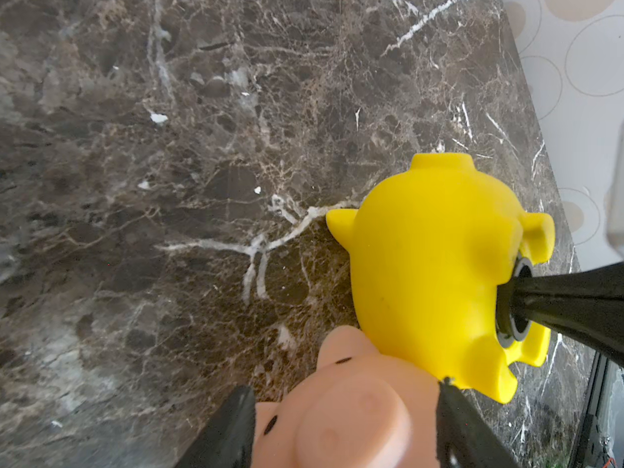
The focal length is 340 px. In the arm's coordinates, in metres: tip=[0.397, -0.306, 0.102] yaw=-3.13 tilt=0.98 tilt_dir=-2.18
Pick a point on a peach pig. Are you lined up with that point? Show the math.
Peach pig: at (352, 438)
Where the gripper would land if lowered straight down: (223, 368)
Gap right in the image ≈ 0.008 m
Gap up in the image ≈ -0.012 m
Image right, in the arm's axes = (cos(yaw), sin(yaw)) = (cos(-3.13), sin(-3.13)) = (-1.000, -0.012)
Image up, in the arm's axes = (-sin(yaw), cos(yaw)) = (0.012, -1.000)
Move = gap right * image right + gap up * image up = 0.008 * (-1.000, -0.012) + (-0.012) * (0.012, -1.000) = (-0.008, 0.012) m
Target = tip + move = (0.397, -0.306) + (-0.008, 0.012) = (0.389, -0.294) m
Length of the move = sqrt((-0.008)^2 + 0.012^2) = 0.014 m
Lined up (within 0.02 m)? 0.014 < 0.02, so yes
